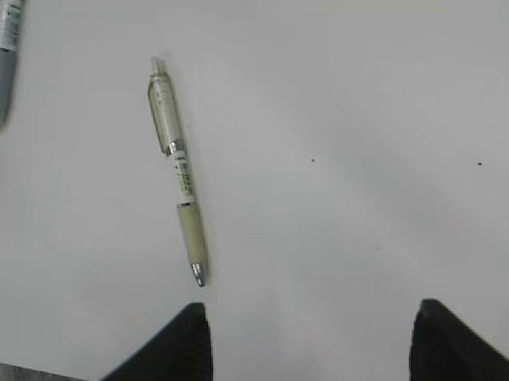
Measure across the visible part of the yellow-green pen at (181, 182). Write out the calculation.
Physical span ≈ 15.1 cm
Endpoints: (152, 59), (206, 284)
Span in the image = √((206 - 152)² + (284 - 59)²) = 231 px
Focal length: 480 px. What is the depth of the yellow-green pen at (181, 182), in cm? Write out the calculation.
Distance from the camera = focal length × physical span / span in the image = 480 × 15.1 / 231 = 31.4 cm
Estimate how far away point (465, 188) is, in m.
0.295
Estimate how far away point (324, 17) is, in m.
0.298
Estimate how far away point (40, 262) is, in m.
0.336
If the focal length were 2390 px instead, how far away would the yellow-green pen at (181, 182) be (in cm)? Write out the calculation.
Distance from the camera = focal length × physical span / span in the image = 2390 × 15.1 / 231 = 156.2 cm
